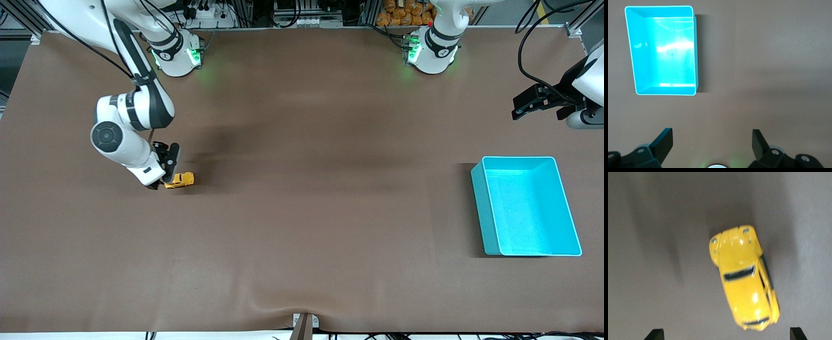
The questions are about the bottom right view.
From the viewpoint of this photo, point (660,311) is 0.25 metres away.
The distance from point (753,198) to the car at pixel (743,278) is 0.08 metres.
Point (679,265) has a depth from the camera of 0.23 metres.
